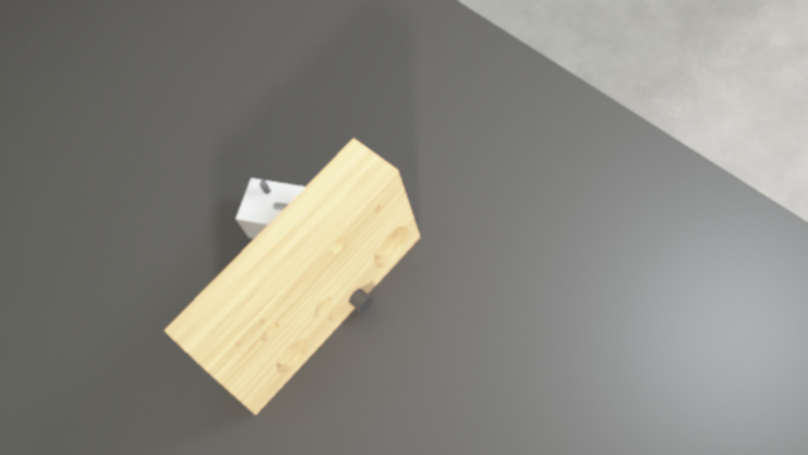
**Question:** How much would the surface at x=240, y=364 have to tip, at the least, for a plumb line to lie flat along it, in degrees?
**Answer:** 0°

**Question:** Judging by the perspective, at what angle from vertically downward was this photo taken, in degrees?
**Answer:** 28°

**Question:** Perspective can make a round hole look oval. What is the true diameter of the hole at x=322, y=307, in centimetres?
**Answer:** 2.1 centimetres

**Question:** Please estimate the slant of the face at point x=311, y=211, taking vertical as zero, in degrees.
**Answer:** 90°

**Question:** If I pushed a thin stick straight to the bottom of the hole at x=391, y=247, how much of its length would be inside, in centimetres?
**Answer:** 1.1 centimetres

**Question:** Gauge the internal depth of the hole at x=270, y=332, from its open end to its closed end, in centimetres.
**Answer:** 0.7 centimetres

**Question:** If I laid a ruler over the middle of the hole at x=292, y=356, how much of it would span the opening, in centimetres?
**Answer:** 3.6 centimetres

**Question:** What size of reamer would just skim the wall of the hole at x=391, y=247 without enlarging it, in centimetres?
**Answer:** 4.4 centimetres

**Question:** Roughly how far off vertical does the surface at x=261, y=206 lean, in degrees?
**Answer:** 90°

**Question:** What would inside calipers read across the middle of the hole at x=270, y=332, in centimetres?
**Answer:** 1.9 centimetres

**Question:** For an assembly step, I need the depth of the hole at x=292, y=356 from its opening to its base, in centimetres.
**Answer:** 0.7 centimetres

